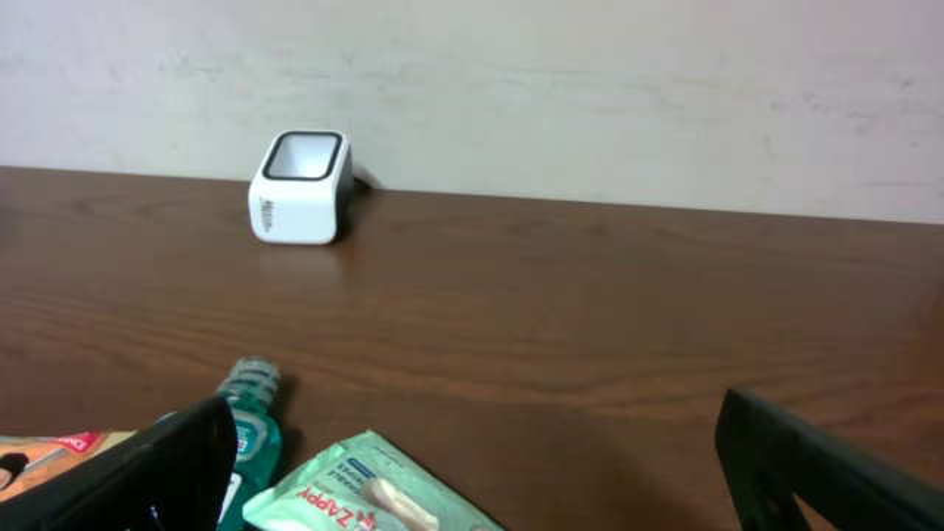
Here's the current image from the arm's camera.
the pale green pack gripper-relative location (m) = left 0.069; down 0.117; forward 0.079
offset from gripper axis to the packet at pixel x=37, y=457 (m) = left 0.201; down 0.104
the Listerine bottle side-to-side offset (m) = left 0.131
axial distance tip to the packet at pixel x=37, y=457 (m) = 0.091
fingertips to the Listerine bottle along approach axis (m) = 0.151
